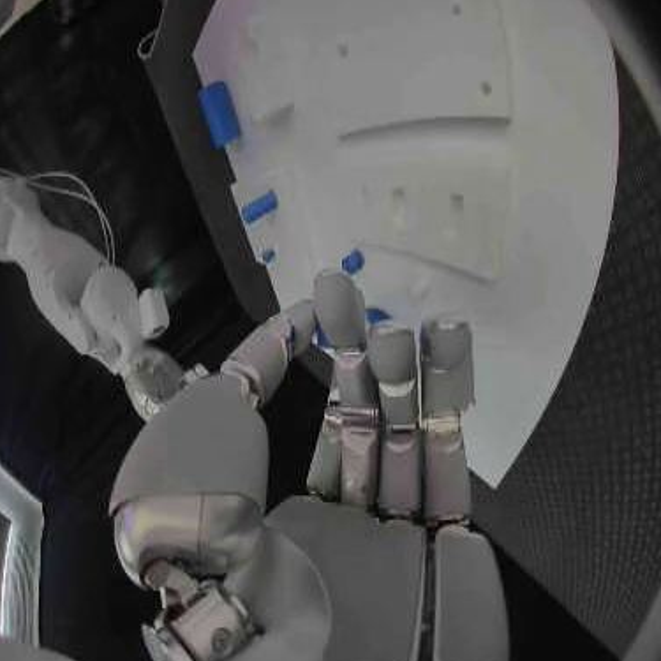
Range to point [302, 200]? Around 22.1 cm.
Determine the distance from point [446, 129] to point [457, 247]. Around 5.1 cm.
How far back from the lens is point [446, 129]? It's 10.3 cm away.
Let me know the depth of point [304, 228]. It's 24.0 cm away.
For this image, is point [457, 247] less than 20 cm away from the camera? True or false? True.
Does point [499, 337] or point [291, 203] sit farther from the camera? The farther one is point [291, 203].
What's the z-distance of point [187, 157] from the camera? About 44.1 cm from the camera.
